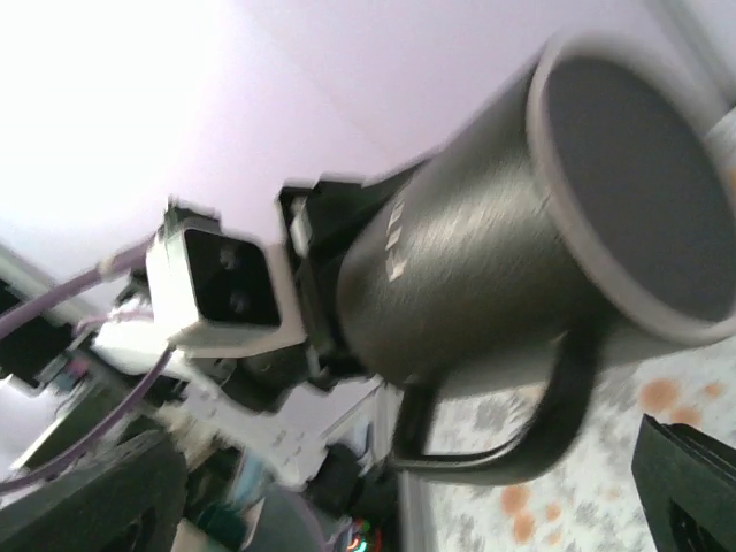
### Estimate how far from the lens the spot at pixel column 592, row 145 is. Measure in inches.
About 4.4 inches

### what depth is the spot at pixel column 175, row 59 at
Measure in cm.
About 74.8 centimetres

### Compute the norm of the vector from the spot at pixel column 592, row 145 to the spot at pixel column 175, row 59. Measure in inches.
About 30.4 inches

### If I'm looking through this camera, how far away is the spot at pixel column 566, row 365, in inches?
About 4.5 inches

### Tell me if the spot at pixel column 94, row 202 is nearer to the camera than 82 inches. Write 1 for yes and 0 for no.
1

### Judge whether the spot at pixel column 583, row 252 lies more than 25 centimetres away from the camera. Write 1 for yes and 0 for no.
0

